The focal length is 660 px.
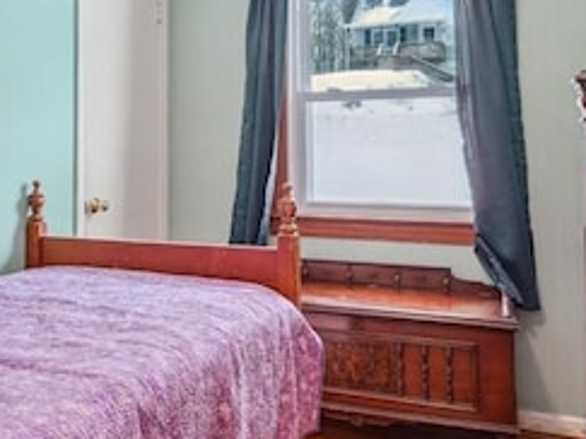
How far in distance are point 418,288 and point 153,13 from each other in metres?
1.97

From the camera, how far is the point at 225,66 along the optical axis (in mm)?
3534

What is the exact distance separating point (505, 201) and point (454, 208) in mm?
267

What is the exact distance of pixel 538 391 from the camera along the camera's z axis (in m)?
3.16

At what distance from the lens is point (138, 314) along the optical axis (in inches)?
71.5

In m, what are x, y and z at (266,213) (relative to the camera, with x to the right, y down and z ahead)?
(-0.15, -0.04, 3.46)

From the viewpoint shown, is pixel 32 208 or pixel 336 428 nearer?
pixel 32 208

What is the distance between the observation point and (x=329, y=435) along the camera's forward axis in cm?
309

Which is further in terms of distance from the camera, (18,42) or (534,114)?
(534,114)

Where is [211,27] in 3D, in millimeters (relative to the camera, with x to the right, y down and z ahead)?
(-460, -1060, 3544)

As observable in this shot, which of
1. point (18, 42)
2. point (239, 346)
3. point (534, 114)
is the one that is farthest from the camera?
point (534, 114)

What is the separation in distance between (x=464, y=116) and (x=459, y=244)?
1.96 feet

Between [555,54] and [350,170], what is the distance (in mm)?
1074

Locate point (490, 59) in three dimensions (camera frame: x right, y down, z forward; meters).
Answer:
(0.87, -0.73, 3.04)

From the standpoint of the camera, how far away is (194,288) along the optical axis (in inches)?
85.5

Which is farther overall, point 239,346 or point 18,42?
point 18,42

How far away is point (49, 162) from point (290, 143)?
49.6 inches

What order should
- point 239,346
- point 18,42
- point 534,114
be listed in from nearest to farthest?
point 239,346
point 18,42
point 534,114

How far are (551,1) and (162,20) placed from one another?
1928 mm

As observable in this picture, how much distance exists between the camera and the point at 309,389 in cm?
225

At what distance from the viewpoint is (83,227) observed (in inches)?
119

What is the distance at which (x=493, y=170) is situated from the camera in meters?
3.07

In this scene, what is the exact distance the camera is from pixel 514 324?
278 centimetres
